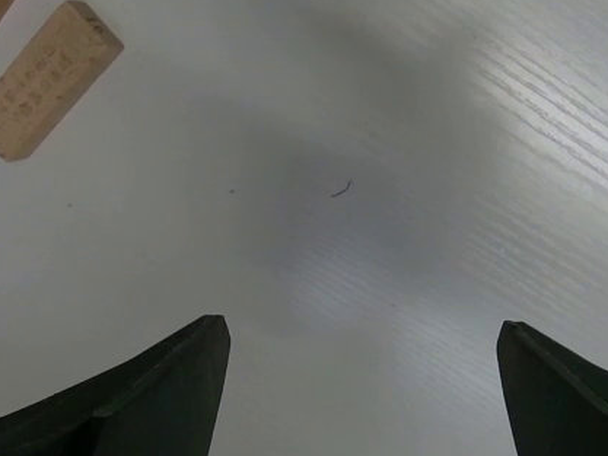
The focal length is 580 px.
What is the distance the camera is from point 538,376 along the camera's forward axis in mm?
109

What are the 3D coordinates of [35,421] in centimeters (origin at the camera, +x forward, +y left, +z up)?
(8.4, 3.8, -2.8)

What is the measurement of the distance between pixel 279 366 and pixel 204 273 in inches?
2.30

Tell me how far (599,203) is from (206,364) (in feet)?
0.58

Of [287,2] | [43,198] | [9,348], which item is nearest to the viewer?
[287,2]

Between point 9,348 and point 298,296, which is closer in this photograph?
point 298,296

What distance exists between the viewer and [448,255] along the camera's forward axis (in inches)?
9.81

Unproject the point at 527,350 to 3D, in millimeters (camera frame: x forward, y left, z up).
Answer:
(118, -48, -26)

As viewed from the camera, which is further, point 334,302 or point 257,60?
point 334,302

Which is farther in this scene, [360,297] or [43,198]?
[43,198]

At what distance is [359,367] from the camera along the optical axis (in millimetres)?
274

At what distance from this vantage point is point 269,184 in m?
0.26

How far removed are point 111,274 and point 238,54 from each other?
0.12 meters

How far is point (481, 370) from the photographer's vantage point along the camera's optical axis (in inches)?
10.22

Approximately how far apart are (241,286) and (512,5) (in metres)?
0.17

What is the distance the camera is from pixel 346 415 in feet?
0.93

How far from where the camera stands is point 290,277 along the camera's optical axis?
10.61 inches

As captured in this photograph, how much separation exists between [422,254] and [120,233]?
143mm

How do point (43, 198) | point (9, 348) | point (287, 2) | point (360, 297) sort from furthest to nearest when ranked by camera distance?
point (9, 348) > point (43, 198) > point (360, 297) > point (287, 2)

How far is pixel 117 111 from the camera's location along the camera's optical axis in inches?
10.54

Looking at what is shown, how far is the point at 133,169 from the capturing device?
0.27 metres

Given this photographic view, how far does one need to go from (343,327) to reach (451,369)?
55mm

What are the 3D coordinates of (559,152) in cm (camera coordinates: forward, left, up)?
(22.7, -10.5, 3.1)
